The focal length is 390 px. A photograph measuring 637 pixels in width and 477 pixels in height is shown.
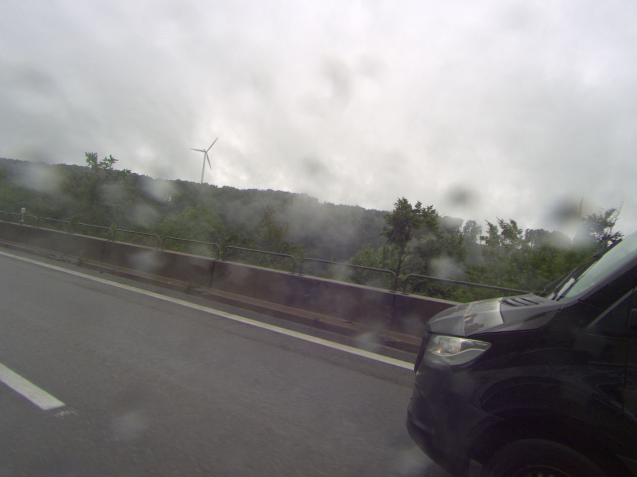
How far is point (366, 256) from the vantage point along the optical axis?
19438 mm

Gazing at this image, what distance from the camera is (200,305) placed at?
8.29 meters

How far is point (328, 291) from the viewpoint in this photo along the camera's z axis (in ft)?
27.2

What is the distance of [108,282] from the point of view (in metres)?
9.96

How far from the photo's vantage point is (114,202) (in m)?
34.0

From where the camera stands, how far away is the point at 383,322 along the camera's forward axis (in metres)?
7.39

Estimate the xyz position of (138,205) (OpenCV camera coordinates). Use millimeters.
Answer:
(-15453, -2701, 34369)

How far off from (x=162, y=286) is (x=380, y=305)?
5.83 meters

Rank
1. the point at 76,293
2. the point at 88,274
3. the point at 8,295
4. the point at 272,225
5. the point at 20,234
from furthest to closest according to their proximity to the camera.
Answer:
1. the point at 272,225
2. the point at 20,234
3. the point at 88,274
4. the point at 76,293
5. the point at 8,295

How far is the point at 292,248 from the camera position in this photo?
23139mm

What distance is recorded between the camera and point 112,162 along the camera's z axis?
3294cm

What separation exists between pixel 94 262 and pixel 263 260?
10840mm

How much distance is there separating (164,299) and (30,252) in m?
8.68

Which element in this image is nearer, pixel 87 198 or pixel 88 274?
pixel 88 274

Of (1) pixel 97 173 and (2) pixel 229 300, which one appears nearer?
(2) pixel 229 300

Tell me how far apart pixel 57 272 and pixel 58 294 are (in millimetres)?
3496

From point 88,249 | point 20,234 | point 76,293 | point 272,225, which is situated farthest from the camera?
point 272,225

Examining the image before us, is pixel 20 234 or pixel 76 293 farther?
pixel 20 234

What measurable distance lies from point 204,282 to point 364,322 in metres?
4.72

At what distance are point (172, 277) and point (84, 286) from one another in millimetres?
2356

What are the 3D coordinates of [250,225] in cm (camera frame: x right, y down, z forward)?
(-328, -57, 1899)

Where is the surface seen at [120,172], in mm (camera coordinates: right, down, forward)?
(-17113, -5468, 34727)

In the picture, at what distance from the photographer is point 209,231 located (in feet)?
102
